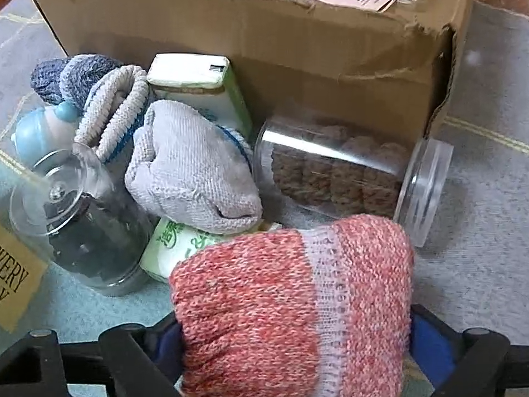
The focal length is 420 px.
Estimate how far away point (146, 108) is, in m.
0.21
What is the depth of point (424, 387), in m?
0.17
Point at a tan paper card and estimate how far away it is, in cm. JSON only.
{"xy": [0, 270], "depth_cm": 22.2}
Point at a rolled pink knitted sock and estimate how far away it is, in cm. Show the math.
Location: (292, 309)
Opposite edges: (173, 309), (410, 313)
Span in pixels = √((410 − 173)² + (313 − 309)²) = 237 px
Real span ≈ 7.1 cm
Distance = focal length × real span ÷ span in pixels = 420 × 7.1 ÷ 237 = 12.6 cm
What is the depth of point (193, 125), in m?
0.18
